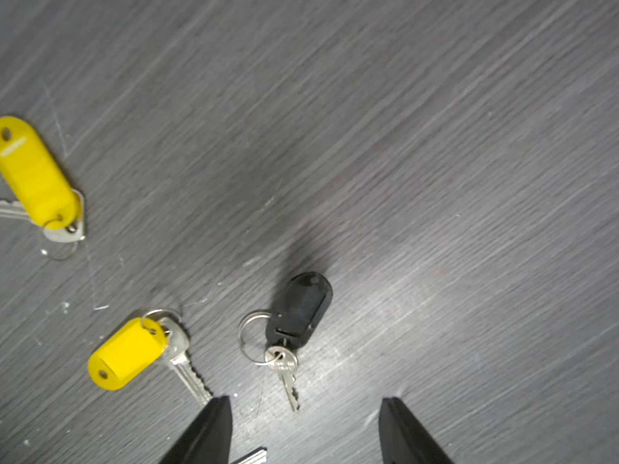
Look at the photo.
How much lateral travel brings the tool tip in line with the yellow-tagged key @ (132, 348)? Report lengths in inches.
Left by 4 inches

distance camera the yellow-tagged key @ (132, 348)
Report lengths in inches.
~6 inches

